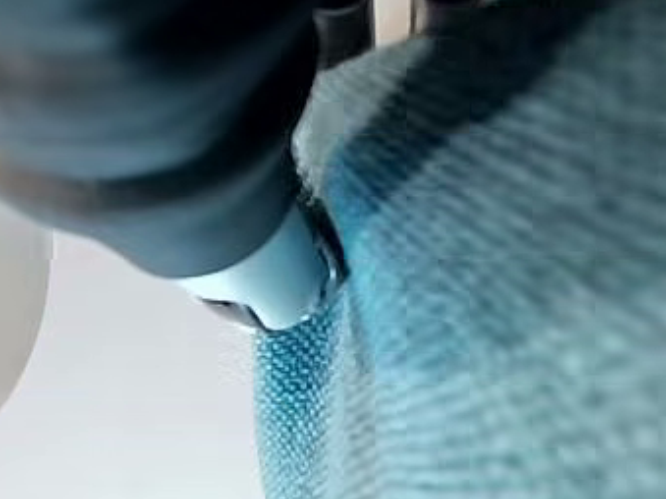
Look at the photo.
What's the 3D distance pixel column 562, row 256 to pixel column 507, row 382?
approximately 1.7 centimetres
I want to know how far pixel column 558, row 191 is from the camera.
approximately 7.4 centimetres
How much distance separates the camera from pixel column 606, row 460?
approximately 6.4 centimetres
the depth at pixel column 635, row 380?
approximately 6.3 centimetres
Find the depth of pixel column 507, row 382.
approximately 7.7 centimetres
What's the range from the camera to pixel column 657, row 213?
approximately 6.3 centimetres
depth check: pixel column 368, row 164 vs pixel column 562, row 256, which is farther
pixel column 368, row 164
